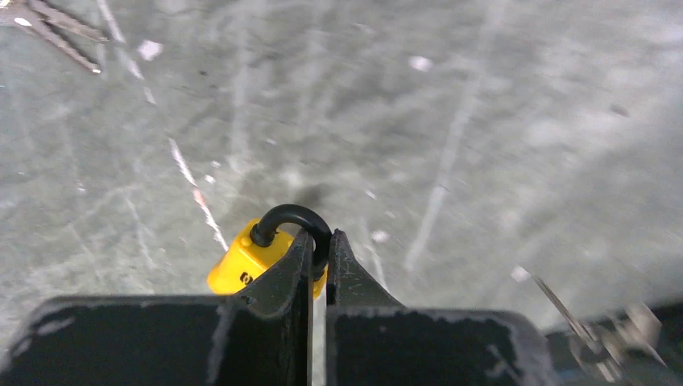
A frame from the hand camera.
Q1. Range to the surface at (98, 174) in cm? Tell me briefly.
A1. Estimated at 15.9 cm.

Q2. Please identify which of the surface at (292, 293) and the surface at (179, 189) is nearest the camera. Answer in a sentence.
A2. The surface at (292, 293) is in front.

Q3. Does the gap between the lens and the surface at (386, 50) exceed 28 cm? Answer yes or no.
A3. no

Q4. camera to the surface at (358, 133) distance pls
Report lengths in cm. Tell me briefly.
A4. 16.5 cm, roughly.

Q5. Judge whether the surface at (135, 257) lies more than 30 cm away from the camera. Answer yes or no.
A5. no

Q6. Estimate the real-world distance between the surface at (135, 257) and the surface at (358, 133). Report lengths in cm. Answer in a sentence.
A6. The distance is about 13.6 cm.

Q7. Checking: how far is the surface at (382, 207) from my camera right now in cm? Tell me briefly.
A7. Roughly 18.8 cm from the viewpoint.

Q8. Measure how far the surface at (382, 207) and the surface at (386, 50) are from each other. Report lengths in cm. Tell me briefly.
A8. About 8.0 cm.

